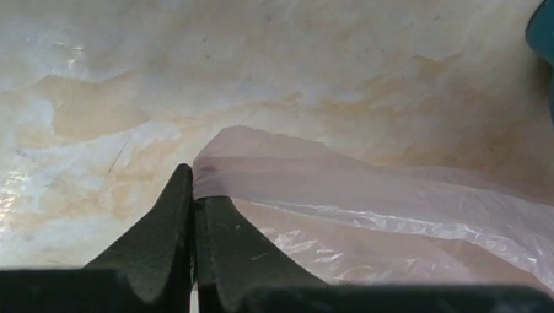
camera range to pixel <261, 11> ... 0.174 m
pixel <140, 130>-pixel <285, 130> closer to camera ... pixel <140, 130>
camera-to-pixel <183, 238> distance ... 0.095 m
depth of pixel <128, 183> ... 0.201 m
camera range to pixel <514, 162> ... 0.350 m
pixel <6, 232> depth estimate ... 0.188 m
dist pixel <514, 162> to pixel <140, 130> ... 0.253 m
